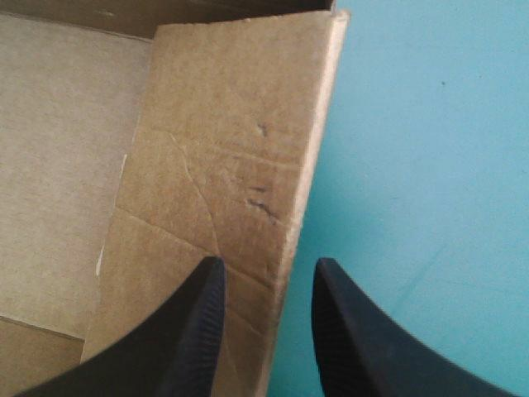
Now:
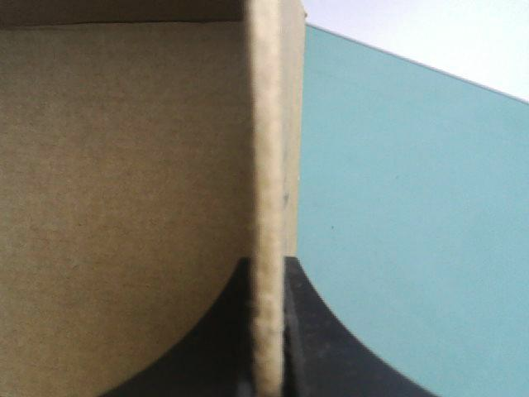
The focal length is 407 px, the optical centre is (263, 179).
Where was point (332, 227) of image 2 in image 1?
[439, 84]
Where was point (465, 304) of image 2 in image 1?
out of view
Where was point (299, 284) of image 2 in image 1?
on the gripper
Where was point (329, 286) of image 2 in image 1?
[433, 189]
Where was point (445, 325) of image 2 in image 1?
out of view
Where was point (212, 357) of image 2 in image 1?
on the gripper
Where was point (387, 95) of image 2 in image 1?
out of view
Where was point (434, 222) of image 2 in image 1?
out of view
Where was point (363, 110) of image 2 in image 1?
out of view
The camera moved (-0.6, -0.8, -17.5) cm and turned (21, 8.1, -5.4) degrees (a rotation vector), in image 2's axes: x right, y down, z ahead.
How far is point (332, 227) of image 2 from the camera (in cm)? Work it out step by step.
In image 1: (439, 84)
Lens distortion: small
With the camera's turn undone = (439, 84) rotated by (-21, -8.1, 5.4) degrees = (373, 250)
Disparity in x = 373 - 332 = 41 px
Pixels from centre = 373 - 263 = 110 px
Depth = (focal length · move right - pixels from centre · move ahead) / disparity = (407 · (-0.6) - 110 · (-17.5)) / 41 = (-244.2 - (-1925)) / 41 = 1680.8 / 41 = 41.0 cm
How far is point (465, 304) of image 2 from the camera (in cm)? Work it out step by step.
In image 1: out of view, so can't triangulate
Depth ≈ 39.7 cm
